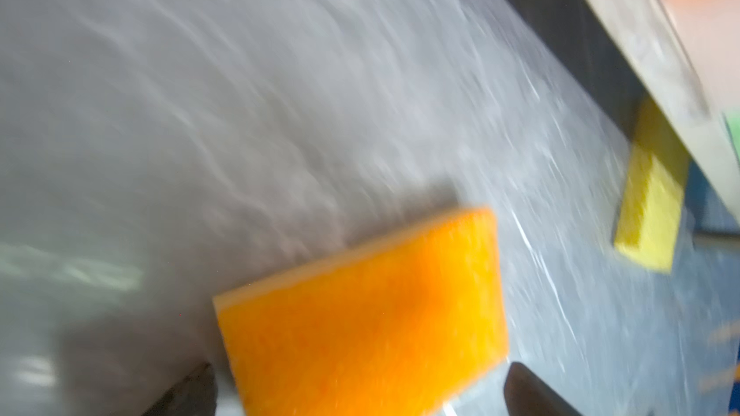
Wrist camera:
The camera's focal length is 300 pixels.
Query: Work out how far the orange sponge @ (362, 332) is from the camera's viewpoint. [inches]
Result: 4 in.
